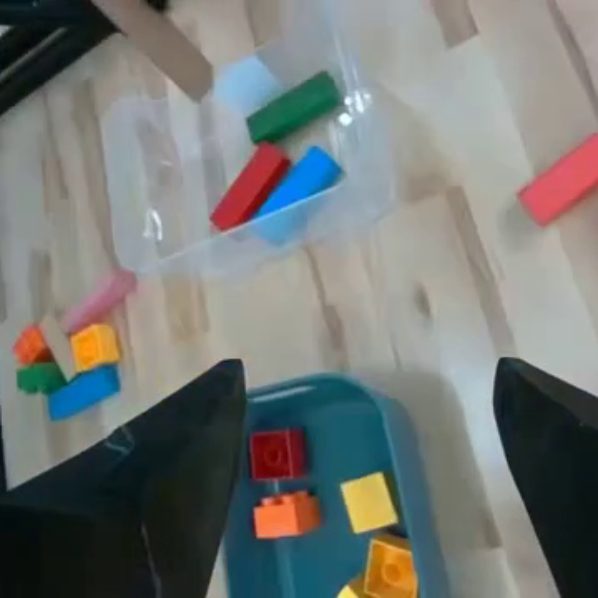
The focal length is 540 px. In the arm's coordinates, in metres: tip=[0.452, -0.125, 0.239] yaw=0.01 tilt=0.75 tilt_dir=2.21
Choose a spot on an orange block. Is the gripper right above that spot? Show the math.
Orange block: at (288, 512)
Going straight down, the gripper lands at: (545, 407)
Gap right in the picture ≈ -0.155 m
Gap up in the picture ≈ -0.065 m
Picture right, in the arm's axes = (cos(yaw), sin(yaw)) = (cos(0.01), sin(0.01)) = (1.000, 0.010)
Picture up, in the arm's axes = (-sin(yaw), cos(yaw)) = (-0.010, 1.000)
Move = gap right * picture right + gap up * picture up = -0.155 * (1.000, 0.010) + (-0.065) * (-0.010, 1.000) = (-0.154, -0.067) m
Goal = tip + move = (0.452, -0.125) + (-0.154, -0.067) = (0.298, -0.192) m
Length of the move = sqrt((-0.154)^2 + (-0.067)^2) = 0.168 m
Lined up (within 0.02 m)? 0.168 >= 0.02, so no
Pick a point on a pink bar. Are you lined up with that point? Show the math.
Pink bar: at (583, 168)
Going straight down, the gripper lands at: (545, 407)
Gap right in the picture ≈ 0.034 m
Gap up in the picture ≈ 0.136 m
Picture right, in the arm's axes = (cos(yaw), sin(yaw)) = (cos(0.01), sin(0.01)) = (1.000, 0.010)
Picture up, in the arm's axes = (-sin(yaw), cos(yaw)) = (-0.010, 1.000)
Move = gap right * picture right + gap up * picture up = 0.034 * (1.000, 0.010) + 0.136 * (-0.010, 1.000) = (0.033, 0.136) m
Goal = tip + move = (0.452, -0.125) + (0.033, 0.136) = (0.485, 0.011) m
Length of the move = sqrt(0.033^2 + 0.136^2) = 0.140 m
Lined up (within 0.02 m)? 0.140 >= 0.02, so no
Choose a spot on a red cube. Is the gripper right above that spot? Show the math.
Red cube: at (276, 446)
Going straight down, the gripper lands at: (545, 407)
Gap right in the picture ≈ -0.170 m
Gap up in the picture ≈ -0.025 m
Picture right, in the arm's axes = (cos(yaw), sin(yaw)) = (cos(0.01), sin(0.01)) = (1.000, 0.010)
Picture up, in the arm's axes = (-sin(yaw), cos(yaw)) = (-0.010, 1.000)
Move = gap right * picture right + gap up * picture up = -0.170 * (1.000, 0.010) + (-0.025) * (-0.010, 1.000) = (-0.170, -0.027) m
Goal = tip + move = (0.452, -0.125) + (-0.170, -0.027) = (0.282, -0.152) m
Length of the move = sqrt((-0.170)^2 + (-0.027)^2) = 0.172 m
Lined up (within 0.02 m)? 0.172 >= 0.02, so no
